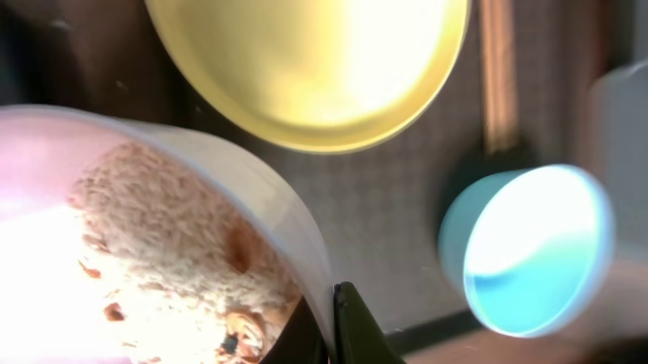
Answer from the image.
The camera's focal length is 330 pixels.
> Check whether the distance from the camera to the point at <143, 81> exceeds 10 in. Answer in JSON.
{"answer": false}
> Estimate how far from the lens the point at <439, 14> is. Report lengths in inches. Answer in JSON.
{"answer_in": 8.4}
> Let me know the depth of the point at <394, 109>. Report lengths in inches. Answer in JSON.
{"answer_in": 8.4}
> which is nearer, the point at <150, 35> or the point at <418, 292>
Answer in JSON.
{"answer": "point at <150, 35>"}
